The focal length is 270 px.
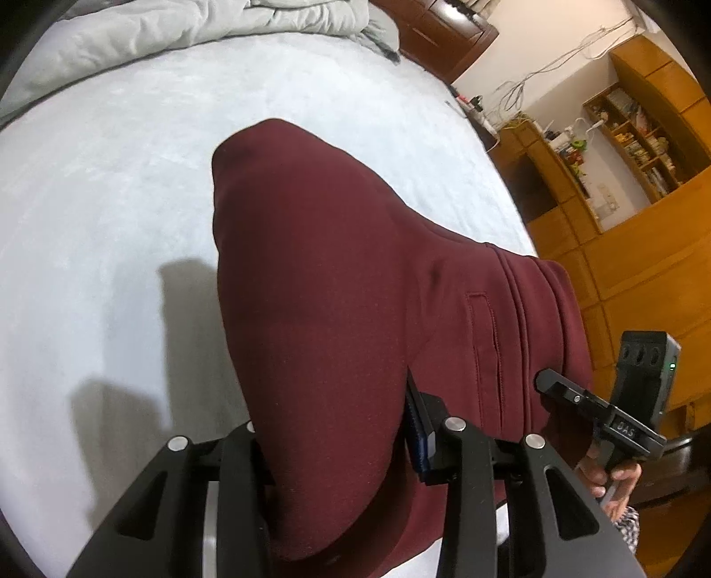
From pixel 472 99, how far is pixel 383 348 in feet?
6.580

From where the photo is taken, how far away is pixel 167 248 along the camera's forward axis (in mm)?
190

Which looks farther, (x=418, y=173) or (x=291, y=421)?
(x=418, y=173)

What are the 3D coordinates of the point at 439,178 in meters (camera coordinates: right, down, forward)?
(0.176, -0.258, 0.513)

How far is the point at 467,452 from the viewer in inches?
2.47

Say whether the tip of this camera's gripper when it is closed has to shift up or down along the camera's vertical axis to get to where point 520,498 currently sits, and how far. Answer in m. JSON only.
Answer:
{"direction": "down", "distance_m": 0.020}

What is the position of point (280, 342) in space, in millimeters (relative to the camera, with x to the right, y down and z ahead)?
(-22, 12, 76)

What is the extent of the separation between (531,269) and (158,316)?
314mm

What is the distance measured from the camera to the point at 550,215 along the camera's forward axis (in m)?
1.333

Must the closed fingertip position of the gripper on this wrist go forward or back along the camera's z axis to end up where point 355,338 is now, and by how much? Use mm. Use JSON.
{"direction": "back", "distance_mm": 48}

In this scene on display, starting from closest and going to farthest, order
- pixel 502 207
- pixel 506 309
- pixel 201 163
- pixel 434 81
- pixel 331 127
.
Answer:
pixel 506 309 → pixel 201 163 → pixel 331 127 → pixel 502 207 → pixel 434 81

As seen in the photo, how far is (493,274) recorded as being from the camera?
0.178 m

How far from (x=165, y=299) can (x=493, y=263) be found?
0.830 ft

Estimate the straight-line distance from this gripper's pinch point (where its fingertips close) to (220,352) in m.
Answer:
0.121

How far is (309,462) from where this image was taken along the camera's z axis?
0.222ft

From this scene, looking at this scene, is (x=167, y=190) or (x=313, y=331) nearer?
(x=313, y=331)

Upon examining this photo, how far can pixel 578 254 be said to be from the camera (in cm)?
117.2

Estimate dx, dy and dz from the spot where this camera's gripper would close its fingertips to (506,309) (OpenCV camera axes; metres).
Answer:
(0.108, -0.029, 0.042)

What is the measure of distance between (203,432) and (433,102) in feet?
3.787

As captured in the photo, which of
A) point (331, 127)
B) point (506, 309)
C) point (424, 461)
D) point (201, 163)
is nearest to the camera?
point (424, 461)

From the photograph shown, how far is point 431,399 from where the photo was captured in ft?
0.305

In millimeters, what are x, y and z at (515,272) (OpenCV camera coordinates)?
(127, -23, 189)

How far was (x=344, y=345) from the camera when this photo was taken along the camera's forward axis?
8.1 centimetres

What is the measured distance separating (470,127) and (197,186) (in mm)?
1228

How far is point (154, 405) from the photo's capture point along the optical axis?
0.144 meters

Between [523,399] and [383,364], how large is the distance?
13.8cm

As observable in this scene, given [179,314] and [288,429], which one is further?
[179,314]
